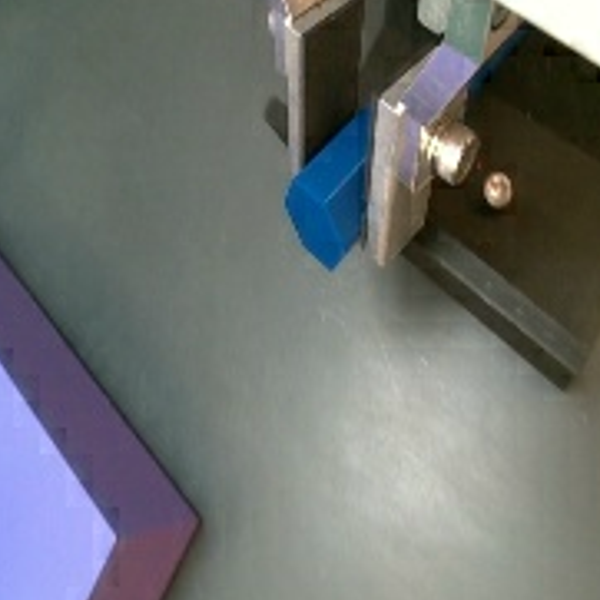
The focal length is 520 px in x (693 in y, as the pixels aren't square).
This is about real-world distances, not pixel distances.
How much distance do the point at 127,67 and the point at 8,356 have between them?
0.438 feet

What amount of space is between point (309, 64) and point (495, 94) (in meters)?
0.096

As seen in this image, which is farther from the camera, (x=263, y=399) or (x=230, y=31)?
(x=230, y=31)

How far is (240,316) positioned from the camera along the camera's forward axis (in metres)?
0.235

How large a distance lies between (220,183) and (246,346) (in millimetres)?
62

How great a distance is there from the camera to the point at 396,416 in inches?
7.88

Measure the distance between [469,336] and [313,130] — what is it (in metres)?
0.090

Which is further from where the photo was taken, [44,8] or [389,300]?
[44,8]

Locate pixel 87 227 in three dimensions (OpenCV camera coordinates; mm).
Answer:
(-113, -29, 280)

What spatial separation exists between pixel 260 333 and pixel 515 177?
0.376ft

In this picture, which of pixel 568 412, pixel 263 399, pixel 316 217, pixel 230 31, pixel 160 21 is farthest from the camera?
pixel 160 21

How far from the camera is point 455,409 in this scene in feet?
0.629

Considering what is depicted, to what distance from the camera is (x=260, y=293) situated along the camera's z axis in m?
0.232

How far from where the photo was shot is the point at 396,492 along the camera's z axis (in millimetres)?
196

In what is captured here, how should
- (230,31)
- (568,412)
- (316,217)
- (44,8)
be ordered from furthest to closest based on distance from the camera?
(44,8)
(230,31)
(568,412)
(316,217)

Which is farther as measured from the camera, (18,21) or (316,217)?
(18,21)

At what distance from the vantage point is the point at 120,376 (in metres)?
0.256

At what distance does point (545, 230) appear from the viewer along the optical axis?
182 millimetres

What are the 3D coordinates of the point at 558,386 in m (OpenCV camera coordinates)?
(0.091, 0.023, 0.177)

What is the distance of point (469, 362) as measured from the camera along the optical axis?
7.57 inches

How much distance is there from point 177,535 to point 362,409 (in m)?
0.085

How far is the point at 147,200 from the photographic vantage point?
26.7cm

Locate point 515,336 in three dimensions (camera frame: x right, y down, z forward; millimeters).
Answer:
(67, 9, 160)
